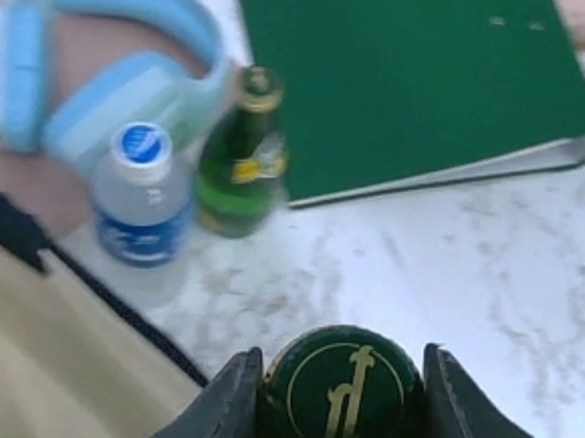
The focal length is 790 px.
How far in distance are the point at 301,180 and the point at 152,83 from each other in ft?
0.531

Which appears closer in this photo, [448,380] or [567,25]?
[448,380]

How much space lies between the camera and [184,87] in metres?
0.590

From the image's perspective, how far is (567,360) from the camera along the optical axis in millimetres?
656

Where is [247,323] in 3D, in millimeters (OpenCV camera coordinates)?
(-35, 84, 629)

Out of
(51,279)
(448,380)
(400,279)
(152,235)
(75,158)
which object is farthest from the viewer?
(400,279)

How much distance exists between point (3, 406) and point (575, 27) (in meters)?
0.595

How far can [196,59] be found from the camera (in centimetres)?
69.9

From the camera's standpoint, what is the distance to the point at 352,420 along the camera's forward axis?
0.402ft

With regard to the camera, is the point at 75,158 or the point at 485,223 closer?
the point at 75,158

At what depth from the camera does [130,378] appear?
376 mm

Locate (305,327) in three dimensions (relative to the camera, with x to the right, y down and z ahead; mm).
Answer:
(11, 88, 634)

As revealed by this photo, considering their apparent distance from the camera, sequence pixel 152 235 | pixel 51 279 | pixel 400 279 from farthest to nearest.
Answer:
1. pixel 400 279
2. pixel 152 235
3. pixel 51 279

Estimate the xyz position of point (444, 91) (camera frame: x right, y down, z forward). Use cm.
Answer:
(13.4, -11.1, 69.4)

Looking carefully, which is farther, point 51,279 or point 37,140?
point 37,140

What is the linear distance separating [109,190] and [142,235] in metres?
0.035

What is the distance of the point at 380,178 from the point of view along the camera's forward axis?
0.671m

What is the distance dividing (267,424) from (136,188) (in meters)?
0.356

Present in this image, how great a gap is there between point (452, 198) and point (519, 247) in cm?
7.4

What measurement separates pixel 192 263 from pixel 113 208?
0.572ft

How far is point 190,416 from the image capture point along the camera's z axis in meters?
0.102

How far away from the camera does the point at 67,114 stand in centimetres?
56.2

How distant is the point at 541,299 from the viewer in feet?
2.219
